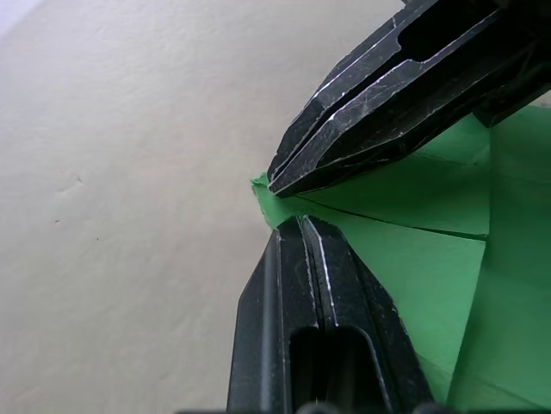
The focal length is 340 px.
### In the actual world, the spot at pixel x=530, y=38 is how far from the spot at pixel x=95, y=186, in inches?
5.1 inches

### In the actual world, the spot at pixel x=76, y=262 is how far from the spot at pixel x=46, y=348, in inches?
0.9 inches

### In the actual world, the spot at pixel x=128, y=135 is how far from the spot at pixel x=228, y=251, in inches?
2.3 inches

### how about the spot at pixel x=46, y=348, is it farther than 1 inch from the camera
yep

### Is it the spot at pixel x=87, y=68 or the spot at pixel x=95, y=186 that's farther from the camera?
the spot at pixel x=87, y=68

